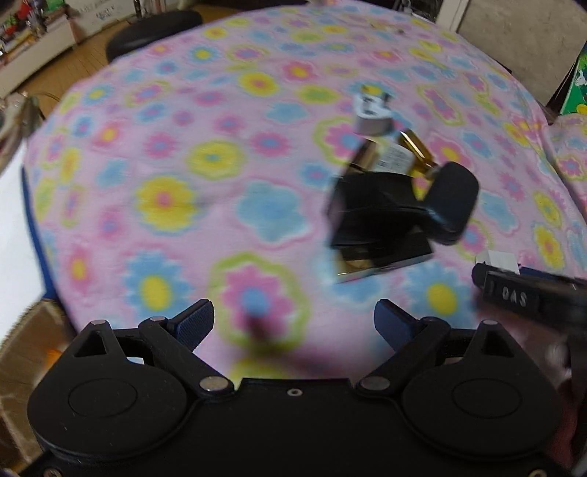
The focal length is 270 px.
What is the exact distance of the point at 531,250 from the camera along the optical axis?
0.210 meters

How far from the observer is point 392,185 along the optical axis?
0.557ft

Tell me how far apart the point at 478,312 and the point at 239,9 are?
2.026 m

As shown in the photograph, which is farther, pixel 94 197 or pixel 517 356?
pixel 94 197

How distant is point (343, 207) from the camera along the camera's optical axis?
0.164m

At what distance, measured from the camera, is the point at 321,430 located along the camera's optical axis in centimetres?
4.6

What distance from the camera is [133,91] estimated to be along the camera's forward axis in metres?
0.302

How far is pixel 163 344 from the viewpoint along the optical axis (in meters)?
0.075

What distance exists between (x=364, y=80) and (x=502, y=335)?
1.116ft

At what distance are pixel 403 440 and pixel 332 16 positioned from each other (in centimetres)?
70.4

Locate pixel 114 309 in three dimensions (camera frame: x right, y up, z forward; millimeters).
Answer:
(-149, -57, 184)

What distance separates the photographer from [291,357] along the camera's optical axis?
174 mm

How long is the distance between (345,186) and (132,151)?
221 millimetres

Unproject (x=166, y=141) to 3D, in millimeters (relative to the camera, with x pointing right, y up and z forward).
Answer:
(-133, 100, 247)

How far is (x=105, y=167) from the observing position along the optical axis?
0.231 meters

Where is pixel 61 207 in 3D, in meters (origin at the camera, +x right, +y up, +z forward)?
(-0.264, 0.036, 0.223)

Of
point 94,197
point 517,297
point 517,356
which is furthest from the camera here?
point 94,197

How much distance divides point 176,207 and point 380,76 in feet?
1.015

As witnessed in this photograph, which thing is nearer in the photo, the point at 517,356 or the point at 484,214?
the point at 517,356

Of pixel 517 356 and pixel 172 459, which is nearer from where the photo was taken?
pixel 172 459

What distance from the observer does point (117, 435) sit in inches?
1.39

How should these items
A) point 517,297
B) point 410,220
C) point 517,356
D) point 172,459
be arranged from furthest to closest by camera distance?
1. point 410,220
2. point 517,297
3. point 517,356
4. point 172,459

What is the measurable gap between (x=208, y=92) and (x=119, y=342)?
0.304m
